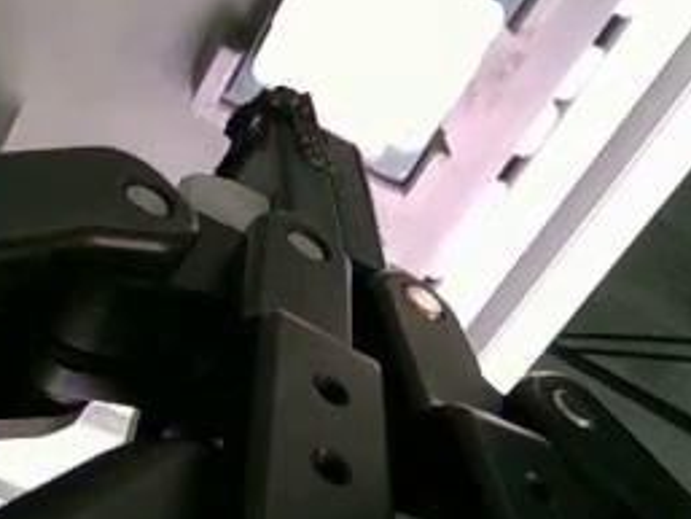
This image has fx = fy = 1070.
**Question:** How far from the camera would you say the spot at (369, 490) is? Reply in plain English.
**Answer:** From the viewpoint of this photo, the spot at (369, 490) is 87 millimetres away.

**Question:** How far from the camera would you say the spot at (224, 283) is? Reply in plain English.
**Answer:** From the viewpoint of this photo, the spot at (224, 283) is 117 millimetres away.

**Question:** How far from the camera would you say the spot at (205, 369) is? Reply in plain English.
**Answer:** From the viewpoint of this photo, the spot at (205, 369) is 112 millimetres away.

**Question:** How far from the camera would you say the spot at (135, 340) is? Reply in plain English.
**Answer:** From the viewpoint of this photo, the spot at (135, 340) is 112 millimetres away.

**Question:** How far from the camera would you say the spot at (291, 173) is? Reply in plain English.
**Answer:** From the viewpoint of this photo, the spot at (291, 173) is 153 millimetres away.

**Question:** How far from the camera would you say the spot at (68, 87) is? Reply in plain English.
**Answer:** From the viewpoint of this photo, the spot at (68, 87) is 240 millimetres away.

